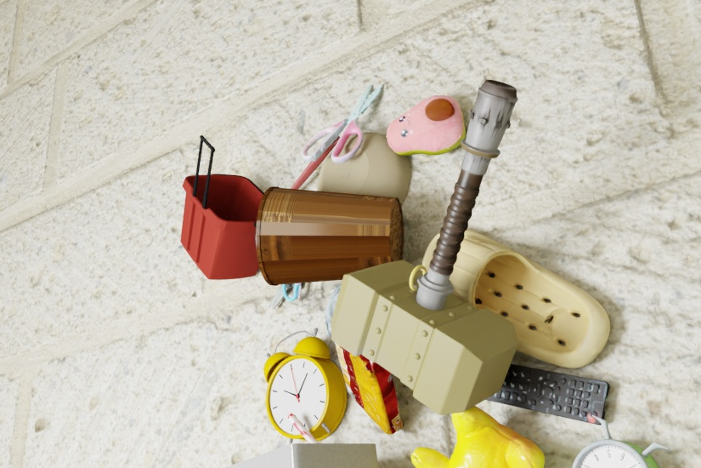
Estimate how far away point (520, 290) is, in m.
0.855
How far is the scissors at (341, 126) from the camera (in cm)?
112.5
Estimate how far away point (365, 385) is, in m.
0.926
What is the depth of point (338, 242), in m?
0.952
